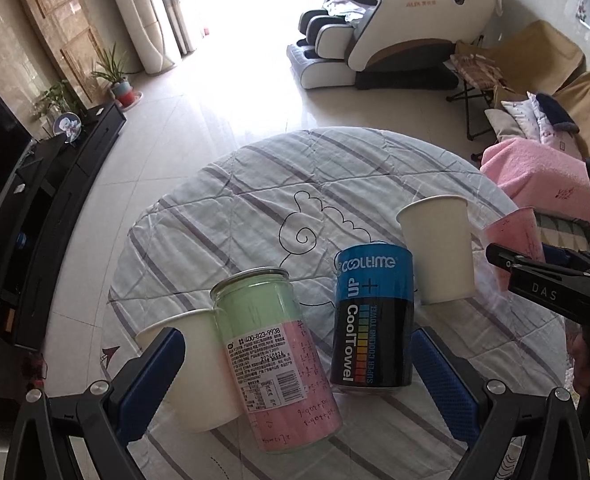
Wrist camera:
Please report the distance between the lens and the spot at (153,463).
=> 176 mm
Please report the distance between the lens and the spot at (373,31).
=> 1089 mm
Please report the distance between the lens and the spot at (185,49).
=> 1991 mm
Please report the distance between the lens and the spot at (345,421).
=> 198 mm
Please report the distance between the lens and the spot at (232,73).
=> 1730 mm
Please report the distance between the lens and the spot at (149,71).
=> 1877 mm
